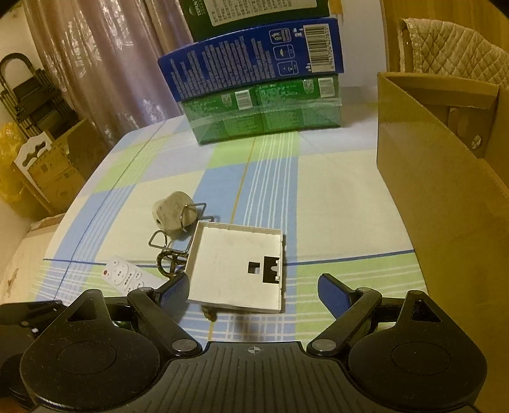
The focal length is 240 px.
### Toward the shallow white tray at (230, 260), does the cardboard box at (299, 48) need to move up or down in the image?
down

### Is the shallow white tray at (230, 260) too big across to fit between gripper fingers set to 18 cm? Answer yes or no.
No

